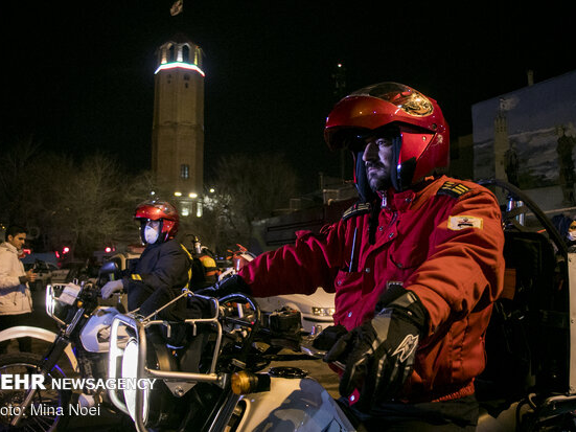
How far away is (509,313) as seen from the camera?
216 cm

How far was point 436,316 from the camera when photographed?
54.9 inches

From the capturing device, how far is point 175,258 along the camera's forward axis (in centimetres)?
497

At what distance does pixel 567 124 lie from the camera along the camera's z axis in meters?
24.5

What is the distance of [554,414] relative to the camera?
2154mm

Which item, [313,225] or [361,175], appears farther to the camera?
[313,225]

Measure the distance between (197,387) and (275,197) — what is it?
153 feet

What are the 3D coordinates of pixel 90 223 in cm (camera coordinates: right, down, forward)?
(-1867, 69, 4072)

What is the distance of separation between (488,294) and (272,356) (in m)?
1.20

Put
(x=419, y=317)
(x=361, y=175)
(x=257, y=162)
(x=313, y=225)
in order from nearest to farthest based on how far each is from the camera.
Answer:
1. (x=419, y=317)
2. (x=361, y=175)
3. (x=313, y=225)
4. (x=257, y=162)

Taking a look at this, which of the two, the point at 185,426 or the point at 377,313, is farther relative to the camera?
the point at 185,426

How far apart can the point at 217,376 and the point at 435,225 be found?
129 cm

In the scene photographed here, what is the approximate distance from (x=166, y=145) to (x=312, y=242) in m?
77.3

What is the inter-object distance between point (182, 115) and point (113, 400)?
78.0m

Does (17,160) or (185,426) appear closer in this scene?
(185,426)

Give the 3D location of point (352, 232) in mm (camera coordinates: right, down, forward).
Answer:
(345, 89, 2308)

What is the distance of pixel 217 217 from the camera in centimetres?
5234

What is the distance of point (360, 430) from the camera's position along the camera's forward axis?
1.71m

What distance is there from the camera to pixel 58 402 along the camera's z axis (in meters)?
4.33

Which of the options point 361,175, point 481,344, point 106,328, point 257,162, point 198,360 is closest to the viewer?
point 481,344

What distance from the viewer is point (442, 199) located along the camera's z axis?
184cm

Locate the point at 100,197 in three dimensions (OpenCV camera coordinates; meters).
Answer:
(-18.27, -1.84, 42.10)

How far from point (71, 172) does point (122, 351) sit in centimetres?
4401
